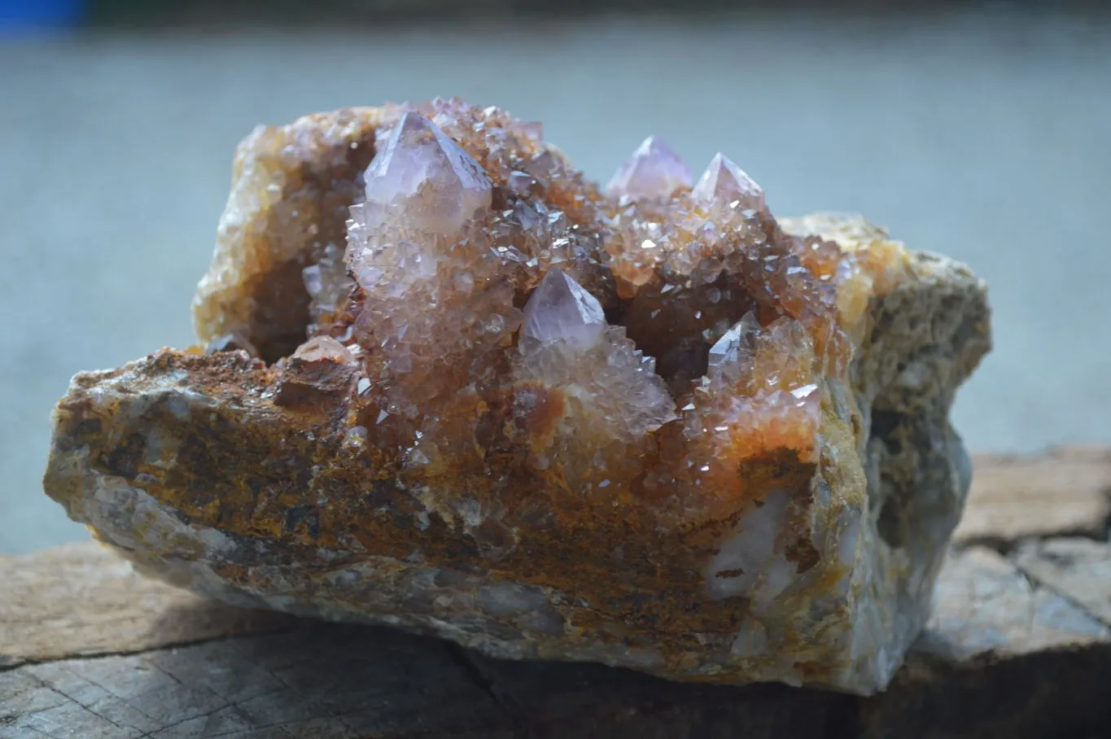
Question: need distance the mineral specimen seen at column 545, row 407 to the pointed crystal termination seen at column 426, row 177
Answer: 0.036 m

Question: Kindly provide the distance between the surface at column 387, row 586 and the surface at column 408, row 611.
Answer: 0.009 m

Question: In the actual world, the surface at column 218, row 379 is how far from the surface at column 168, row 374?
Answer: 0.007 m

Question: Give me the range from the camera to the mineral specimen seen at column 545, row 407.
Answer: 0.258 m

Question: Tell me the distance from the viewpoint to the pointed crystal termination seen at column 426, row 177.
Answer: 0.262 m

Question: I'd like the distance from the camera to the surface at column 218, row 379.
Answer: 0.273 m

Question: Checking: how far is the surface at column 387, row 586 from my camera right now?
Answer: 0.279 m

Question: the depth at the surface at column 408, row 611?
Answer: 0.286 m

